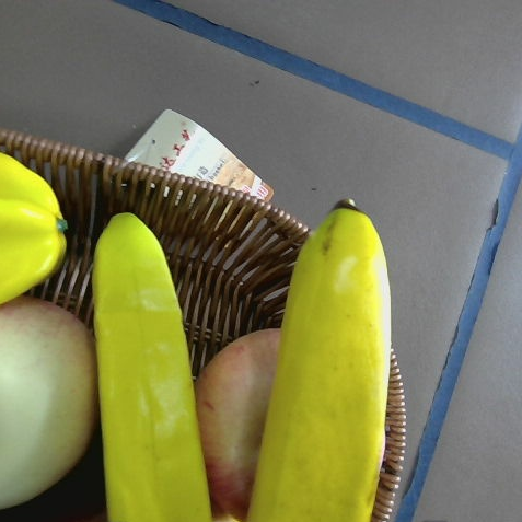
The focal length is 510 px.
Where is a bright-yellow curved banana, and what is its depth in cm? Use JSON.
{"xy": [320, 459], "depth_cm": 15.5}
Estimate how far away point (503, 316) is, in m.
0.289
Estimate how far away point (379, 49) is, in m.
0.279
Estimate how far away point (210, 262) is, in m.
0.249
